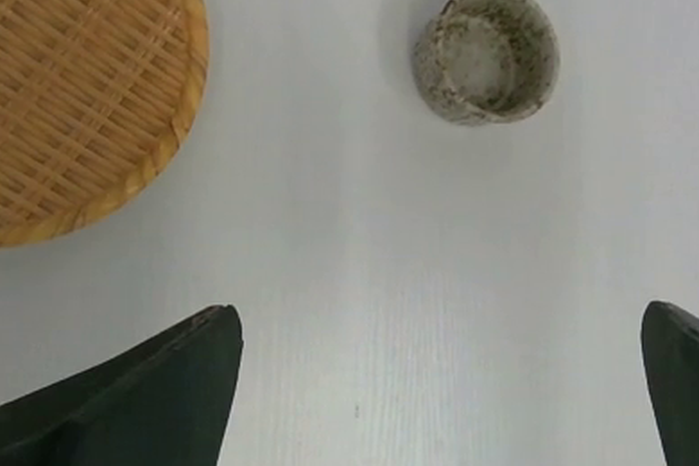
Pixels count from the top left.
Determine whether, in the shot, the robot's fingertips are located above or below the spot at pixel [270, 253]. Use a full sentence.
In the shot, the robot's fingertips are below the spot at pixel [270, 253].

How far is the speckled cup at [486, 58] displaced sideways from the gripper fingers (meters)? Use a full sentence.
The lateral shift required before the jaws line up with the speckled cup at [486, 58] is 0.026 meters right.

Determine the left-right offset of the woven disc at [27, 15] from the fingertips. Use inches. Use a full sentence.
Seen from the wrist camera, the woven disc at [27, 15] is offset from the fingertips by 6.9 inches left.

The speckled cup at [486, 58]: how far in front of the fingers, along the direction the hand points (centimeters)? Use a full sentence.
The approach-axis offset between the TCP and the speckled cup at [486, 58] is 24.5 centimeters.

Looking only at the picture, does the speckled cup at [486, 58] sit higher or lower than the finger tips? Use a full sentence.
In the picture, the speckled cup at [486, 58] appears higher than the finger tips.

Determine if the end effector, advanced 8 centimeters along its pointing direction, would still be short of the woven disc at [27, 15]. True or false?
true

